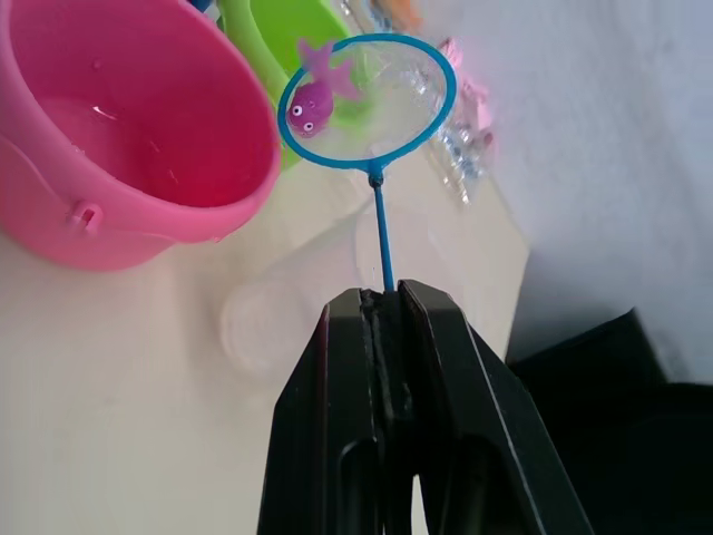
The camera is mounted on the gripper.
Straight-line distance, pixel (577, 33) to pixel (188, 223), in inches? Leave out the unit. 26.2
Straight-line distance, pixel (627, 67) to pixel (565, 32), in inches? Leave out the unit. 3.9
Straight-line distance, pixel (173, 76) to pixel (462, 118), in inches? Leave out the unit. 20.3
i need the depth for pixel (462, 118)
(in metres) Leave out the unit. 0.643
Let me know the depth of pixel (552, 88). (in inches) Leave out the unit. 25.8
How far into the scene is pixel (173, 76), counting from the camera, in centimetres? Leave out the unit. 20.7
